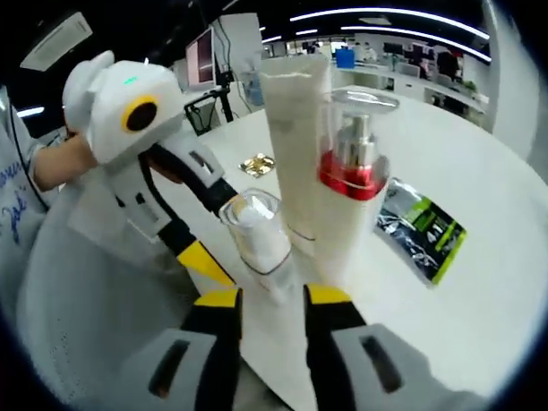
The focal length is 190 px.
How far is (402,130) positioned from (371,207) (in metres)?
0.467

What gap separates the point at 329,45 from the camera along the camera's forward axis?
330.9 cm

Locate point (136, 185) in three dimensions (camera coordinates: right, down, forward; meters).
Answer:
(-0.104, -0.014, 0.114)

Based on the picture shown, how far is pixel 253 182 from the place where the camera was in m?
0.319

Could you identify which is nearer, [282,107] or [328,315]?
[328,315]

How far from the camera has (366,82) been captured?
242.2 centimetres

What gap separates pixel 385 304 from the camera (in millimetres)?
141

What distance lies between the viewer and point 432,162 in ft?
0.919

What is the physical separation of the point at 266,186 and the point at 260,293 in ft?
0.572

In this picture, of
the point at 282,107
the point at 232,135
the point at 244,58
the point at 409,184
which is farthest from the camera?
the point at 244,58

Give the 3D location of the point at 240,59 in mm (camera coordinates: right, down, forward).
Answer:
(-729, -3141, 3107)

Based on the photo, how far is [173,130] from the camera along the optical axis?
0.130 meters

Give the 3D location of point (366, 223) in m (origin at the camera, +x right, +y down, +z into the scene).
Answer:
(0.058, 0.011, 0.107)

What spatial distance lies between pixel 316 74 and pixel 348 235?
9.7cm

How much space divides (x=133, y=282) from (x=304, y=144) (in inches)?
11.13

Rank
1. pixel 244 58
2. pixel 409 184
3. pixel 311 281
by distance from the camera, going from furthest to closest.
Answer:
1. pixel 244 58
2. pixel 409 184
3. pixel 311 281

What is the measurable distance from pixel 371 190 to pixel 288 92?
0.075 metres

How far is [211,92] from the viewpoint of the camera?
0.540 m

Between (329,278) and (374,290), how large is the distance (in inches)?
2.07

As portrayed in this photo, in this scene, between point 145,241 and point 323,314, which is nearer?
point 323,314

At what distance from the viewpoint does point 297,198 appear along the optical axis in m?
0.151

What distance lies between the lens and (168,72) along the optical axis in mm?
80

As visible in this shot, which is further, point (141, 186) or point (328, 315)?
point (141, 186)
